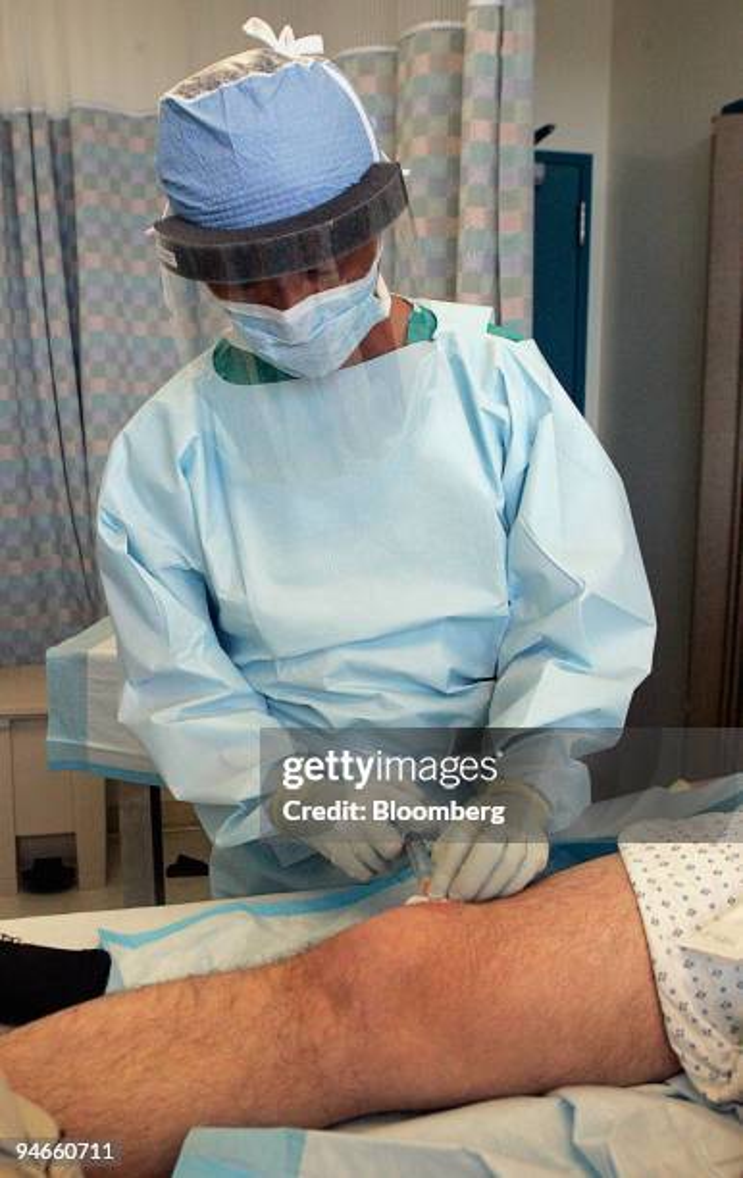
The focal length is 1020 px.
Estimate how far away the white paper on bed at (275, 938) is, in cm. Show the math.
Opposite edges: (103, 950), (413, 892)
Physical span: about 34.5 cm
Span in pixels = sqrt((413 - 103)^2 + (950 - 892)^2) = 315 px
Depth = focal length * physical span / span in pixels = 1020 * 34.5 / 315 = 111.7 cm
